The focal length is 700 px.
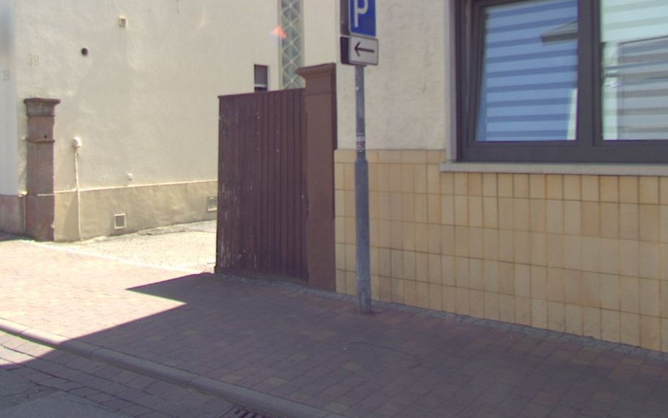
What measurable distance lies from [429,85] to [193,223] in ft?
14.4

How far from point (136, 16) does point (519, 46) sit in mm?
8189

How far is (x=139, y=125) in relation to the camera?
12.4 meters

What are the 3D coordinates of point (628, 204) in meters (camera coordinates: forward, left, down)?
(5.35, -2.02, -0.05)

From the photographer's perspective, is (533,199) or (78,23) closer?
(533,199)

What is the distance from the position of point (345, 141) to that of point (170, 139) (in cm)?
714

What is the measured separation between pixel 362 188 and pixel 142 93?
23.1 feet

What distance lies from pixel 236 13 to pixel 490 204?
9.89 metres

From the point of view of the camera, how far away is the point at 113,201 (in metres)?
11.9

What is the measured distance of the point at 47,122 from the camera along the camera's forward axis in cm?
1040

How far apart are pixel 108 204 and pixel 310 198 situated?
5.98 metres

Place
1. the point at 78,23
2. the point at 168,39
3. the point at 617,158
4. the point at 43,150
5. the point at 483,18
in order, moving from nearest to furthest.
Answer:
the point at 617,158
the point at 483,18
the point at 43,150
the point at 78,23
the point at 168,39

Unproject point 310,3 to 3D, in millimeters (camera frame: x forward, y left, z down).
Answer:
(16583, 548, -4772)

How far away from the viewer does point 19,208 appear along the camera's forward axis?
10.2m

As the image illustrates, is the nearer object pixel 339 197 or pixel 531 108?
pixel 531 108

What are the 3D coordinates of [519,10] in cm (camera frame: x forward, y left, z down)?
(606, -152, -161)

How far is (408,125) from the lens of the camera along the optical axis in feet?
20.9

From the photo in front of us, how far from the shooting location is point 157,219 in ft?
32.0

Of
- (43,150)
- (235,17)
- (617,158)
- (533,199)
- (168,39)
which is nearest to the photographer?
(617,158)

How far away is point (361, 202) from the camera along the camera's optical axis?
21.9 feet

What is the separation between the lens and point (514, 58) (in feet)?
20.0

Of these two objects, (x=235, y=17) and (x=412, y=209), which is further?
(x=235, y=17)

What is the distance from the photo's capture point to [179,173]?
13222 millimetres
